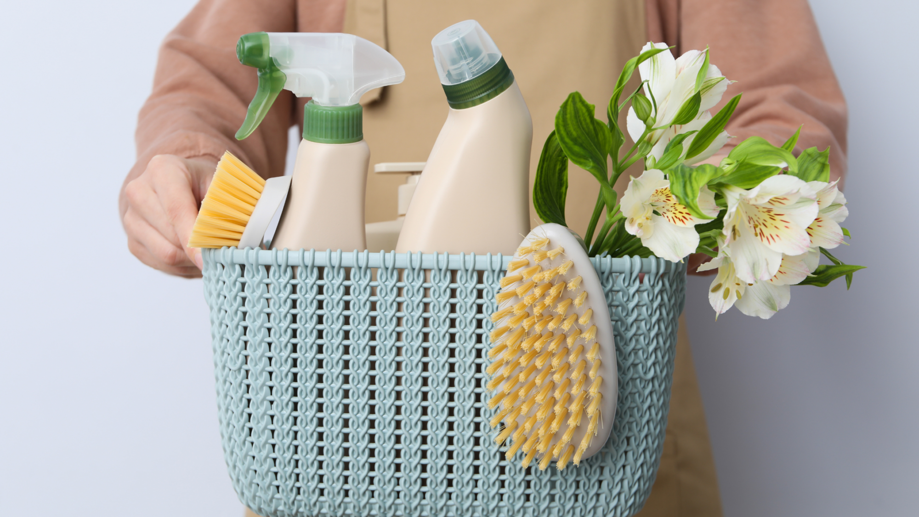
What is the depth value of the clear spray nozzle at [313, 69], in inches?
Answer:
18.0 in
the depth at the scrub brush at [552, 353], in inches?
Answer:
16.4 in
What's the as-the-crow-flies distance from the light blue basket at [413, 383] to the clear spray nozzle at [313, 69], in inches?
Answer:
8.0 in
